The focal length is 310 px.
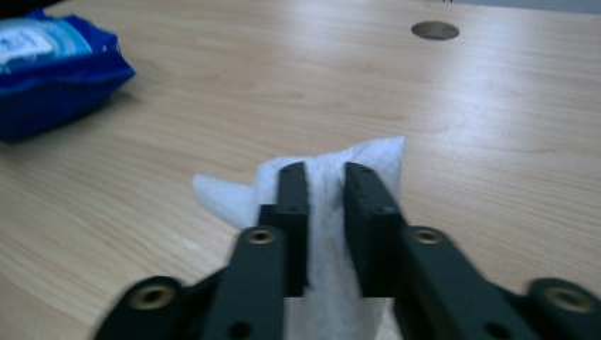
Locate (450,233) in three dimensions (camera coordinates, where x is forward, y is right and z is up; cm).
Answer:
(17.0, 8.3, -3.5)

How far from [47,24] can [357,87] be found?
30.6 centimetres

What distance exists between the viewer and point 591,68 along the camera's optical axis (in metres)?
0.264

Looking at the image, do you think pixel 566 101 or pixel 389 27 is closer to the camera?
pixel 566 101

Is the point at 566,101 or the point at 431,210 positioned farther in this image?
the point at 566,101

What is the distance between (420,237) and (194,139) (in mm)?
204

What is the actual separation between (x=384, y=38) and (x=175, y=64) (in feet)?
0.734

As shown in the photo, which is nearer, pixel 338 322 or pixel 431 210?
pixel 338 322

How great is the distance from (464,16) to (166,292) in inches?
16.34

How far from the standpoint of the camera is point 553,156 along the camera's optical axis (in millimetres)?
201

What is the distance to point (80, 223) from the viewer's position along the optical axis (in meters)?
0.192

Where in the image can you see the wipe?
(376,150)

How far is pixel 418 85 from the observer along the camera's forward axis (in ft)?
0.873

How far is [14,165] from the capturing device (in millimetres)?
233

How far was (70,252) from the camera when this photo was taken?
7.01 inches

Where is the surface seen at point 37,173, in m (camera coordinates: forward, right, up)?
(0.225, -0.193, -0.003)

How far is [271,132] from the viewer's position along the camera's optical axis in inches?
9.35

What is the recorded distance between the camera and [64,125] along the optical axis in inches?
10.34
